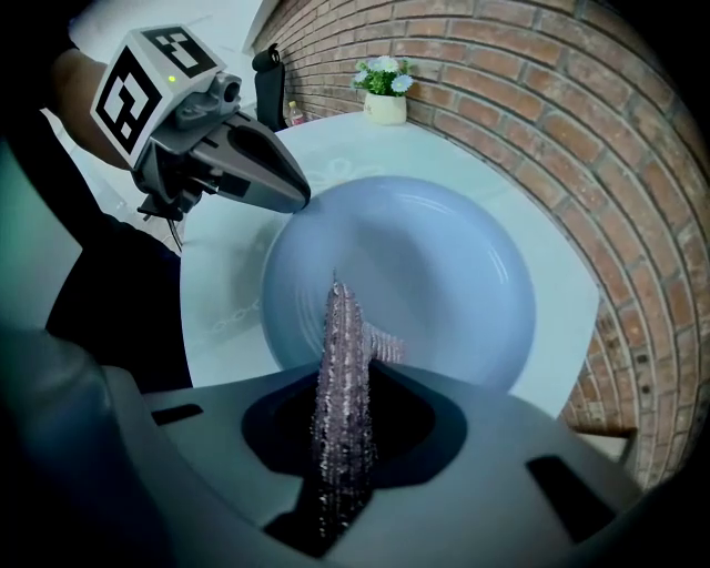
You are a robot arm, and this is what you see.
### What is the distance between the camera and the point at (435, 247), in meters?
0.170

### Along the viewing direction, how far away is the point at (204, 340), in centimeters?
14.0

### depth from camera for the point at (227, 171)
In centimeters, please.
8.8

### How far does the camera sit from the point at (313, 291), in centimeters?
15.0

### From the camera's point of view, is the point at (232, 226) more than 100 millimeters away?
Yes

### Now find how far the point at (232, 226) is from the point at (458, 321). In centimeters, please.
30.3

